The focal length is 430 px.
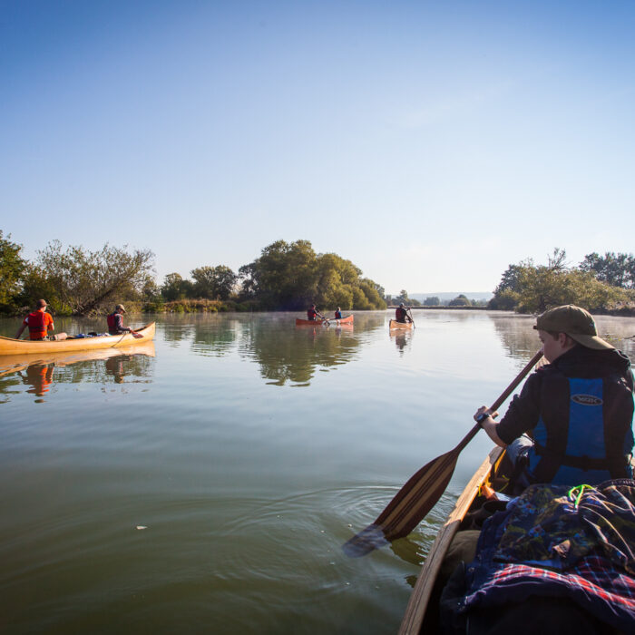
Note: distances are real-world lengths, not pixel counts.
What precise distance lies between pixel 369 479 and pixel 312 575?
1658 millimetres

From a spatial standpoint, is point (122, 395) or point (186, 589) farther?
point (122, 395)

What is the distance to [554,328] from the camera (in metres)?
2.70

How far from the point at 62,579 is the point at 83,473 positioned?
73.0 inches

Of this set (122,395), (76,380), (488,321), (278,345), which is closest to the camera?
(122,395)

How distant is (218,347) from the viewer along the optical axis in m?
16.1

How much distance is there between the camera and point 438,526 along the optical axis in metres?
3.61

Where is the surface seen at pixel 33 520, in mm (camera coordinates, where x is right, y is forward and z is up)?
(-2353, 3584, -1677)

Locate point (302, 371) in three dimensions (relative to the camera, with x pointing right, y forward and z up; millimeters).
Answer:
(-381, 11031, -1374)

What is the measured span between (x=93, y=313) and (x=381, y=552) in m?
44.7

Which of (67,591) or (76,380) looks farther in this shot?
(76,380)

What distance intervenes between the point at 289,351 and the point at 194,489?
1100cm

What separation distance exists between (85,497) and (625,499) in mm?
4181

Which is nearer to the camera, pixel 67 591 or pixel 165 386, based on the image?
pixel 67 591

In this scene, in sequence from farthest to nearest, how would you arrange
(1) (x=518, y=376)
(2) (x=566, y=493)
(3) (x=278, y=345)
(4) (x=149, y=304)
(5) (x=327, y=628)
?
1. (4) (x=149, y=304)
2. (3) (x=278, y=345)
3. (1) (x=518, y=376)
4. (5) (x=327, y=628)
5. (2) (x=566, y=493)

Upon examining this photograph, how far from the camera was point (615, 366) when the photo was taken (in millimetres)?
2471

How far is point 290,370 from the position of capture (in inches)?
439

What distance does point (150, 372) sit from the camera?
1082 cm

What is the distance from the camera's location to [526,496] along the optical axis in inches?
86.5

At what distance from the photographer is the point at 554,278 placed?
37.6 meters

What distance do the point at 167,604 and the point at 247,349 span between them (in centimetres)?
1308

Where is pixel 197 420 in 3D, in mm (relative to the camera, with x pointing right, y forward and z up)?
(-1817, 6551, -1557)

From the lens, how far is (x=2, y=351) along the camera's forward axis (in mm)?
12477
